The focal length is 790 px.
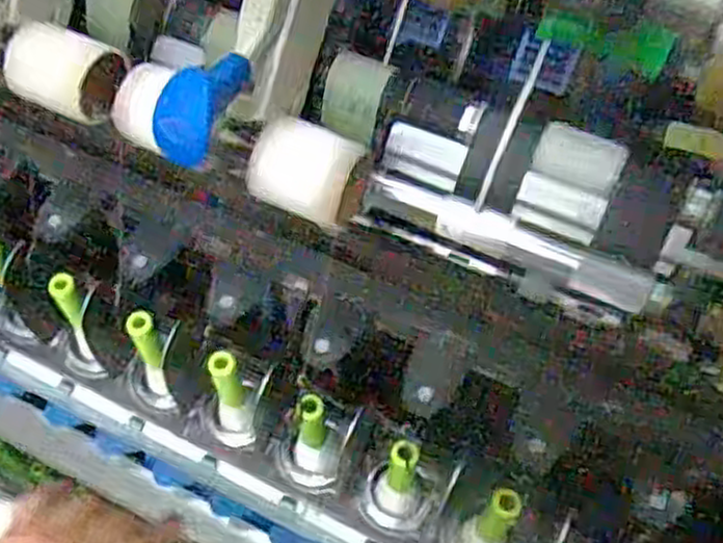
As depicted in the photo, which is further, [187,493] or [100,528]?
[187,493]

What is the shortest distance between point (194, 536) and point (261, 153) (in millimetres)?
592

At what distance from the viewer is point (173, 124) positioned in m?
0.301

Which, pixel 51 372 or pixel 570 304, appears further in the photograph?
pixel 51 372

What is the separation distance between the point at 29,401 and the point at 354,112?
0.595m

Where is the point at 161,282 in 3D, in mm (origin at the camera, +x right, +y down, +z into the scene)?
(-135, 7, 529)

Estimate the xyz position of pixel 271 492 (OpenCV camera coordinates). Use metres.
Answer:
(-0.068, 0.166, 0.598)

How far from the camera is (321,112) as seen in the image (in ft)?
1.250

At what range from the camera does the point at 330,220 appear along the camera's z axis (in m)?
0.347

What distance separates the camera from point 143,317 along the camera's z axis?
0.560 metres

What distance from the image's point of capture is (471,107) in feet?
1.246

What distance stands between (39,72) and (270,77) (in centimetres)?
12.3

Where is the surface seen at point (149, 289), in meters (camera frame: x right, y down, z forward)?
(-0.144, 0.012, 0.533)

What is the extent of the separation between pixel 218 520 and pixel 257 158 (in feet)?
1.868

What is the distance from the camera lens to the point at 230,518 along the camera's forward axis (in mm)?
816

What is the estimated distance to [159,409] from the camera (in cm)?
64.6

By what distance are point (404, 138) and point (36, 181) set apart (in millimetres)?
295

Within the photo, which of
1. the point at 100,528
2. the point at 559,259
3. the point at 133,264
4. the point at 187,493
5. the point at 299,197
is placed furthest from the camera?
the point at 187,493

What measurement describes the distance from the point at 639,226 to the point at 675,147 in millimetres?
38

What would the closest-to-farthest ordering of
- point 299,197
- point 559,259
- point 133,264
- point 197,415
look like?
1. point 299,197
2. point 559,259
3. point 133,264
4. point 197,415

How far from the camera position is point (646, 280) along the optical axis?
373mm

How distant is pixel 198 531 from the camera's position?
2.702ft

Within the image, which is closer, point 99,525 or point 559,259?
point 559,259
